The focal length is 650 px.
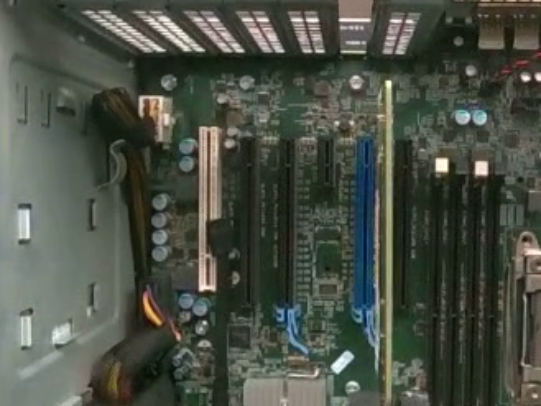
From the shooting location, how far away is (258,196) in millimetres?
350

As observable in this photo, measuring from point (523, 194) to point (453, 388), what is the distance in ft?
0.365

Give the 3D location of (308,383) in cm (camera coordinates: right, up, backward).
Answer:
(2.1, -9.7, -34.5)

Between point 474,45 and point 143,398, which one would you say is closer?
point 143,398

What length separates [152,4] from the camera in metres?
0.250

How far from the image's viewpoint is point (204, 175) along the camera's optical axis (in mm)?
341

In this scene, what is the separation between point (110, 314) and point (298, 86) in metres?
0.151

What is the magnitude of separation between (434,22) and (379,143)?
90mm

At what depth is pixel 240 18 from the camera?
268mm

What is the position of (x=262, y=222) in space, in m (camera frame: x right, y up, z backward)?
(-0.004, -0.011, -0.353)

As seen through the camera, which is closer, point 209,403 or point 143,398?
point 143,398

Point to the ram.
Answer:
[387,257]

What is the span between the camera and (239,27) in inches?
11.07

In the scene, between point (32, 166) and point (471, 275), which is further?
point (471, 275)

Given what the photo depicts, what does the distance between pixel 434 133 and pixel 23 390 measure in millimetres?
226

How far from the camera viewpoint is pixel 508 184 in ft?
1.099

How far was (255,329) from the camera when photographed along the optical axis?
1.166 ft

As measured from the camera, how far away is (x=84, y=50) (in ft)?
0.964
